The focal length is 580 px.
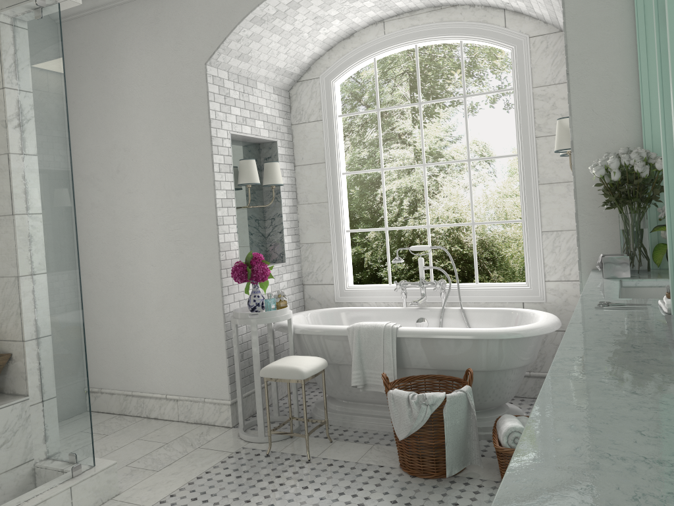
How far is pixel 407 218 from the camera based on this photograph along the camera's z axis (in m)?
10.4

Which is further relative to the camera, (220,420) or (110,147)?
(110,147)

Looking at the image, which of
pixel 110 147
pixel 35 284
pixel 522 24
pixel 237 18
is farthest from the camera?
pixel 110 147

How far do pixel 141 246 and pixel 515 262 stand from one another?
6.63m

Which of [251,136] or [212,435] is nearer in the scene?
[212,435]

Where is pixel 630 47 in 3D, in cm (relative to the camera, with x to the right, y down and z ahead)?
(158, -97, 313)

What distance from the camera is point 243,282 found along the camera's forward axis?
4252 mm

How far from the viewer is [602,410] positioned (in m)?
1.06

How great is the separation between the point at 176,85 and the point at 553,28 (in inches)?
115

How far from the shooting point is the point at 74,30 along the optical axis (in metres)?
4.96

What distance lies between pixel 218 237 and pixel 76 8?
7.61 feet

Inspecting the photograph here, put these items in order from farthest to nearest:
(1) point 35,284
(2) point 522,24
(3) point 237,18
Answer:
(2) point 522,24, (3) point 237,18, (1) point 35,284

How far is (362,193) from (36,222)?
7900 mm

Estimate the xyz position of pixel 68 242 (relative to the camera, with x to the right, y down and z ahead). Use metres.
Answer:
(-1.51, 0.08, 3.29)

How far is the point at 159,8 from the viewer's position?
14.9 feet

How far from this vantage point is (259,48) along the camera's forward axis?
4.62 m

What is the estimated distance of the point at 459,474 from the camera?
3378 mm

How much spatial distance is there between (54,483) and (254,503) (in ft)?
3.52

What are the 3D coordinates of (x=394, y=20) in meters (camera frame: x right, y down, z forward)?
(0.49, -1.77, 4.97)

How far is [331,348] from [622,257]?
2.12 metres

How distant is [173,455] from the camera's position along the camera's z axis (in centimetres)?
395

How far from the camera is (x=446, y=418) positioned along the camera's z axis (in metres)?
3.24
